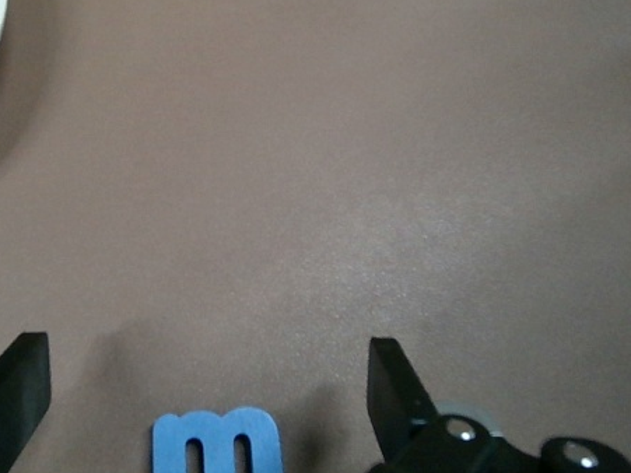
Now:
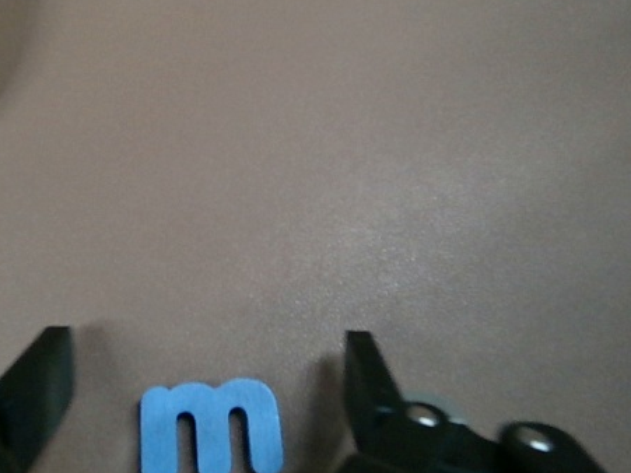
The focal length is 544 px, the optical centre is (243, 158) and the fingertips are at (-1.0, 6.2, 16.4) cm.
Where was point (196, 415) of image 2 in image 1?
[203, 442]
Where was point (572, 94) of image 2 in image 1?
[556, 138]
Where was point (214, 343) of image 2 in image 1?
[220, 373]
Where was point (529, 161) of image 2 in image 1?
[514, 203]
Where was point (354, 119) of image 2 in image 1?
[351, 160]
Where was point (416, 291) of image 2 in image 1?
[407, 325]
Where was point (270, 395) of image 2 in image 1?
[272, 423]
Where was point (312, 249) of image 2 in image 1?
[311, 285]
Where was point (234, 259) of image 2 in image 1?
[238, 293]
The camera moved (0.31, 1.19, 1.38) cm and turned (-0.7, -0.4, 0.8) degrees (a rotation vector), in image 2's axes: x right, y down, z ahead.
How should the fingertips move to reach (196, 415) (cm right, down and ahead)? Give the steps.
In image 1: (203, 442)
Lens distortion: small
With the camera's turn undone = (203, 442) rotated by (0.7, 0.4, -0.8) degrees = (211, 434)
Shift in y = 434 - 415 = 19 px
Pixels from centre = 434 - 158 = 276 px
Depth = (focal length * move down - pixels from centre * move ahead) / shift = (544 * 1.19 - 276 * 1.38) / 19 = (647.36 - 380.88) / 19 = 266.48 / 19 = 14.0 cm
Right of the camera = (x - centre x) * depth / focal length = (196 - 243) * 14.0 / 544 = -1.2 cm
Down from the camera = (y - centre y) * depth / focal length = (415 - 158) * 14.0 / 544 = 6.6 cm
Offset = (right, down, depth) - fingertips = (-1.2, 6.6, 14.0) - (-1.0, 6.2, 16.4) = (-0.2, 0.4, -2.4) cm
Would closing now pinch that exact spot? yes
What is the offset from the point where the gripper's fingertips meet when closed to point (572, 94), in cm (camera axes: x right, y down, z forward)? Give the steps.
In image 1: (556, 138)
Lens distortion: small
With the camera's turn undone = (556, 138) rotated by (0.7, 0.4, -0.8) degrees = (561, 127)
Shift in y = 127 - 94 = 33 px
Pixels from centre = 127 - 158 = -31 px
Depth = (focal length * move down - pixels from centre * move ahead) / shift = (544 * 1.19 - (-31) * 1.38) / 33 = (647.36 - (-42.78)) / 33 = 690.14 / 33 = 20.9 cm
Right of the camera: about 12.8 cm
Down from the camera: about -2.5 cm
Offset = (right, down, depth) - fingertips = (12.8, -2.5, 20.9) - (-1.0, 6.2, 16.4) = (13.8, -8.7, 4.5) cm
Would closing now pinch that exact spot? no
